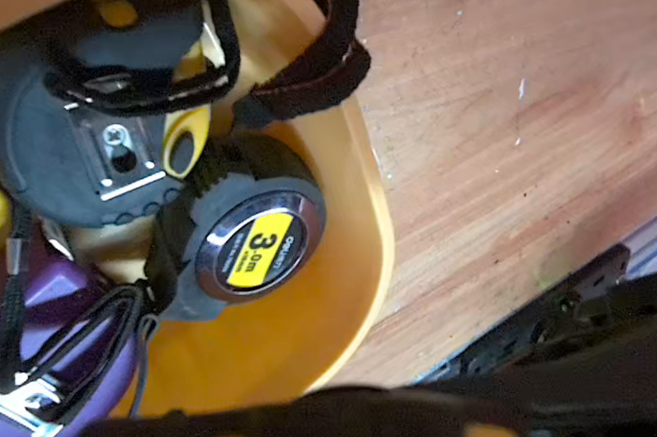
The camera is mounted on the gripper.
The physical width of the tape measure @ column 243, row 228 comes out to 3 inches.
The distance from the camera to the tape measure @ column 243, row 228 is 8 inches.
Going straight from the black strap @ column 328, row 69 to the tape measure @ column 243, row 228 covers 3 inches.
